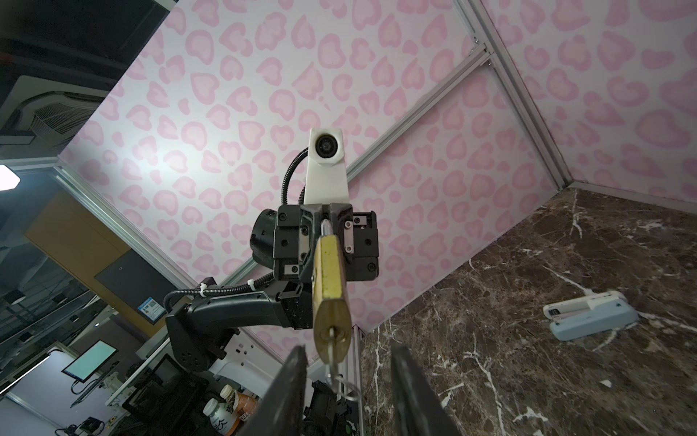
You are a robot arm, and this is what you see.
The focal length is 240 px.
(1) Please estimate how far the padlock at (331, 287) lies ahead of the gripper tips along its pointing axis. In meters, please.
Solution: around 0.017 meters
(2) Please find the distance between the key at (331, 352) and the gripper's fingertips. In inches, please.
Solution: around 0.8 inches
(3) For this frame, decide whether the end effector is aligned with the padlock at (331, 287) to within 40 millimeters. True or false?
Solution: true
